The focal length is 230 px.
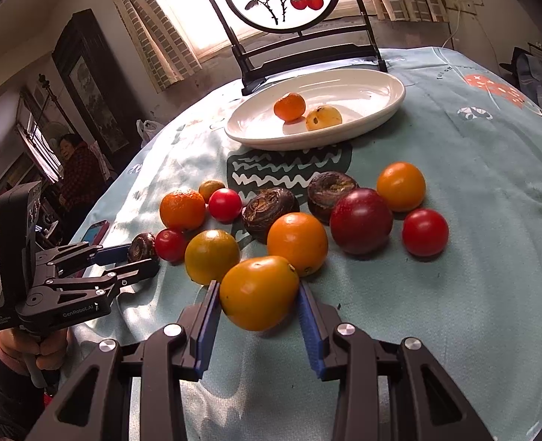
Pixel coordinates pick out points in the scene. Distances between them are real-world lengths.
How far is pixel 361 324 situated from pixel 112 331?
8.45 inches

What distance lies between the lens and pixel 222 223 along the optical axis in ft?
0.674

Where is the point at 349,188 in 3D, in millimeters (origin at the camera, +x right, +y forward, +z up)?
(56, 157, 23)

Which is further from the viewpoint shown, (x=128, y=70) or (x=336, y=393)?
(x=128, y=70)

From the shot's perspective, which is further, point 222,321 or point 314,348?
point 222,321

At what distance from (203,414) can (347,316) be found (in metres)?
0.102

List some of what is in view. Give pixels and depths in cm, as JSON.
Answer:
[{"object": "person", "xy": [77, 168], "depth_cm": 132.4}, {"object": "dark plum", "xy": [361, 221], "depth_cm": 12.1}, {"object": "orange-yellow fruit", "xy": [260, 293], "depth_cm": 10.4}]

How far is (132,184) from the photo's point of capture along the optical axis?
1.281 ft

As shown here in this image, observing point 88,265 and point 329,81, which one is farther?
point 329,81

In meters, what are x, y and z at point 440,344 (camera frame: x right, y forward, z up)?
(0.086, 0.079, -0.061)

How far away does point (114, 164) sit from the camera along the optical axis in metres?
1.639

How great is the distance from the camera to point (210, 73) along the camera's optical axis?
1.134 m

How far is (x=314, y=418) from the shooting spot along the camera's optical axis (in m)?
0.078

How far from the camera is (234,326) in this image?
13.4cm

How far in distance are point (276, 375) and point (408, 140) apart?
0.756 ft

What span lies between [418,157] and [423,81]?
236 mm

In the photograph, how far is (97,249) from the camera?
19.1cm

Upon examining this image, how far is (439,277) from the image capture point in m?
0.105
